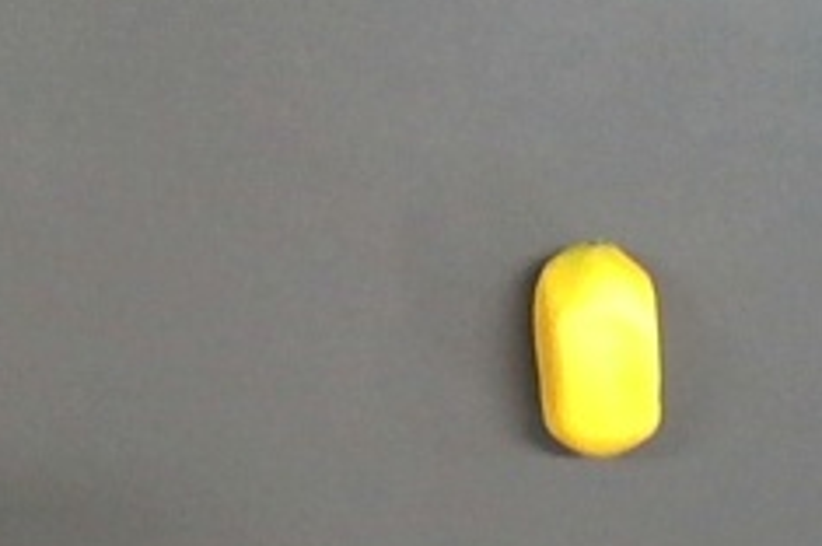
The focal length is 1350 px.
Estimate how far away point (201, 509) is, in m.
0.565
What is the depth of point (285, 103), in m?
0.526
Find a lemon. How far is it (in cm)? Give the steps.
Pixel: (599, 348)
Edges: (598, 243), (598, 456)
Span in the image = 456 - 243 = 213 px
Real span: about 8.2 cm
Depth = focal length * real span / span in the image = 1350 * 8.2 / 213 = 52.0 cm
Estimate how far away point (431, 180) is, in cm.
53.0
